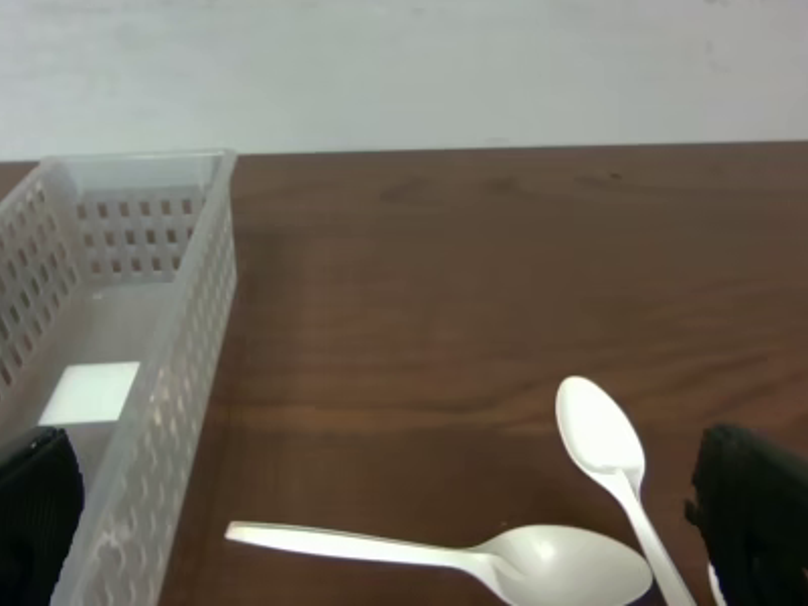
If the gripper and the spoon at (548, 564) were listed in the camera's left-to-right order, would the spoon at (548, 564) come last?
=> Yes.
From the wrist camera's view, if the gripper slides right, is it moving away from or toward the spoon at (548, 564)?
=> Toward.
To set a cup down as far from the white basket at (89, 279) as possible, which side of the image should it go on, right or left?
=> Right.
